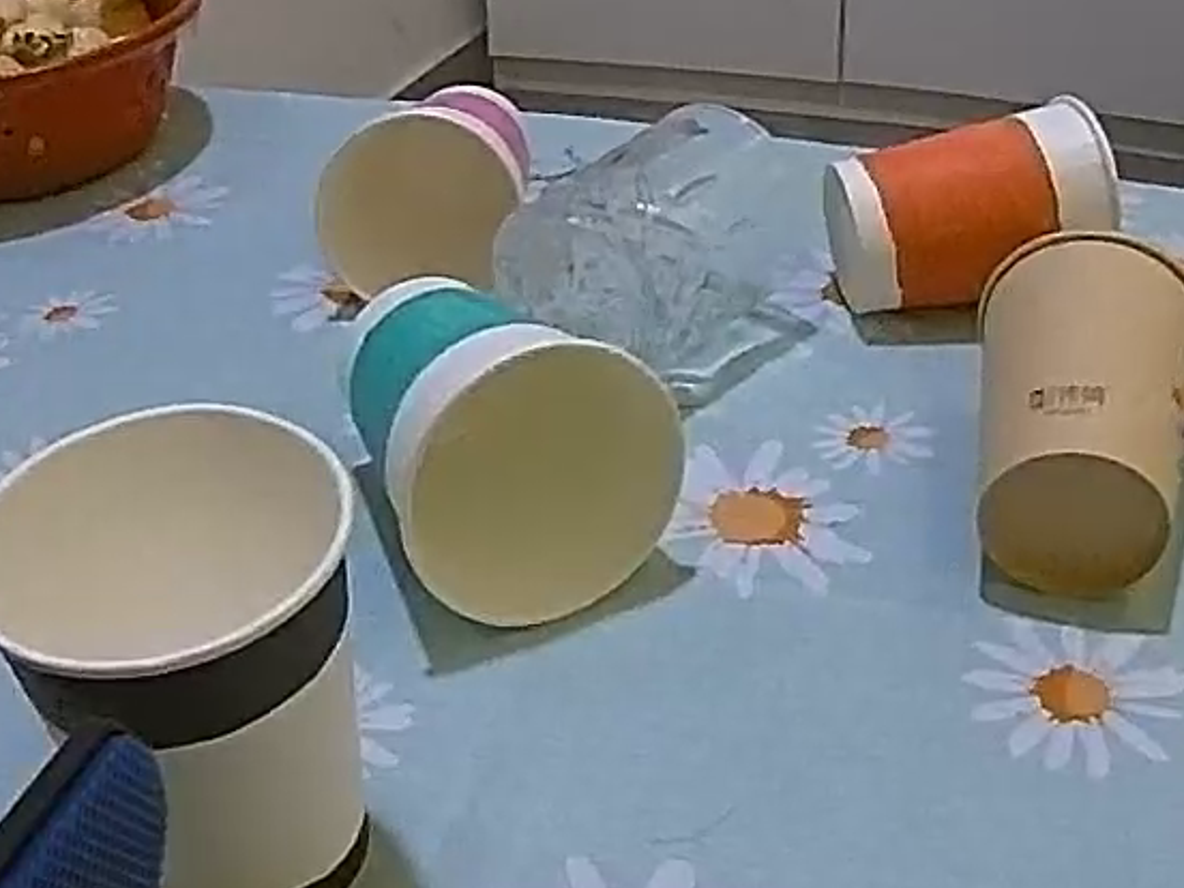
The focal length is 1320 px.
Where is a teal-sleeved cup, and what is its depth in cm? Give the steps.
Position in the image: (526, 451)
Edges: (438, 596), (552, 330)
Span in the image = √((552 - 438)² + (596 - 330)²) = 289 px
Physical span ≈ 7.1 cm
Distance = focal length · physical span / span in the image = 1320 · 7.1 / 289 = 32.4 cm
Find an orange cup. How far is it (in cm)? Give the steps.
Position in the image: (942, 211)
Edges: (832, 252), (1115, 172)
Span in the image = √((1115 - 832)² + (252 - 172)²) = 294 px
Physical span ≈ 10.2 cm
Distance = focal length · physical span / span in the image = 1320 · 10.2 / 294 = 45.8 cm
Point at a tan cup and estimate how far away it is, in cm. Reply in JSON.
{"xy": [1099, 327], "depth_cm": 34.4}
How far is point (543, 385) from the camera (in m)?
0.310
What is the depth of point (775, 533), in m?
0.366
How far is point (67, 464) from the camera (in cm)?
24.2
